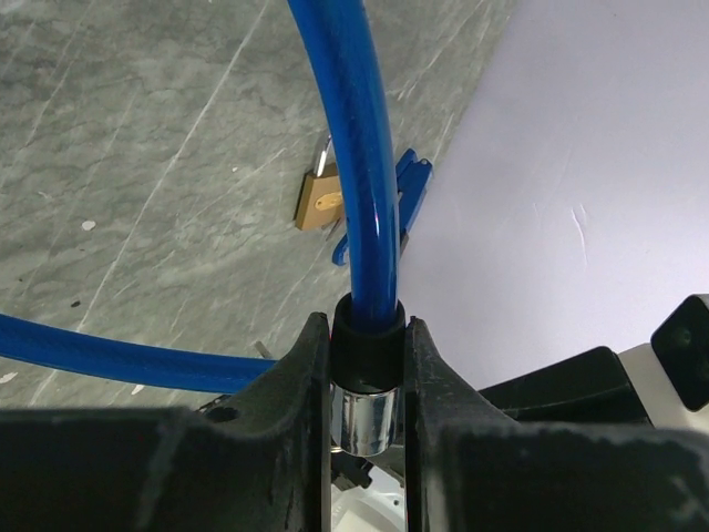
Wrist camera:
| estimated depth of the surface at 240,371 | 15.1 centimetres |
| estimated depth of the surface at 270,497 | 5.5 centimetres |
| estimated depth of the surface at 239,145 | 31.7 centimetres |
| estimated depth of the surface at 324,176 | 39.7 centimetres |
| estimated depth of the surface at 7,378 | 27.2 centimetres |
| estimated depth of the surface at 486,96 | 65.3 centimetres |
